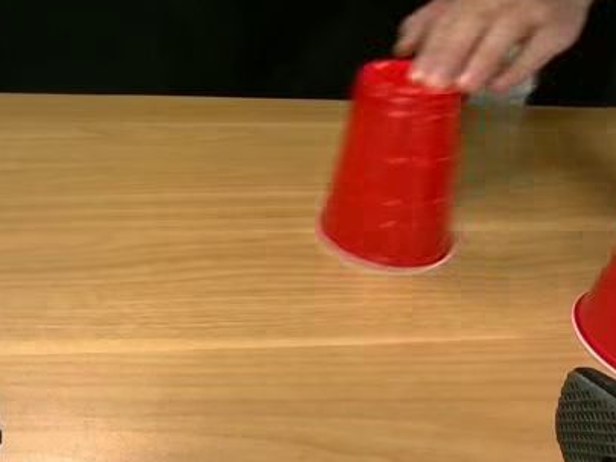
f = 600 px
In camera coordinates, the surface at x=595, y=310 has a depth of 342 mm.
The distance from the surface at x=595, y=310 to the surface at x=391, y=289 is 113 mm.
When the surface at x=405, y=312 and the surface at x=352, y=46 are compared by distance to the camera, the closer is the surface at x=405, y=312.
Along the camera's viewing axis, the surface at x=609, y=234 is 445 mm out.
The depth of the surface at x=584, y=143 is 583 mm.
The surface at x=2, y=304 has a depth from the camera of 320 mm.
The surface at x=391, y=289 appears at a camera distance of 367 mm.
